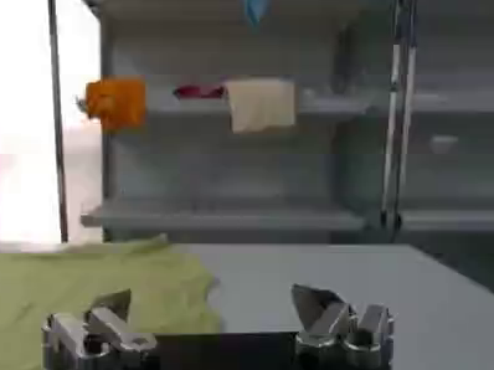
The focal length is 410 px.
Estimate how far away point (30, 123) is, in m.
1.880
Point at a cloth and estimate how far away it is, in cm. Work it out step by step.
Pixel: (262, 98)
Endpoints: (230, 107), (294, 99)
Size in the image = √((294 − 230)² + (107 − 99)²) = 64 px
Physical size ≈ 19.2 cm
Depth = focal length × physical size ÷ size in the image = 410 × 19.2 ÷ 64 = 123.0 cm
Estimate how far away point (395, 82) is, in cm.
110.0
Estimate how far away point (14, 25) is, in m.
1.809
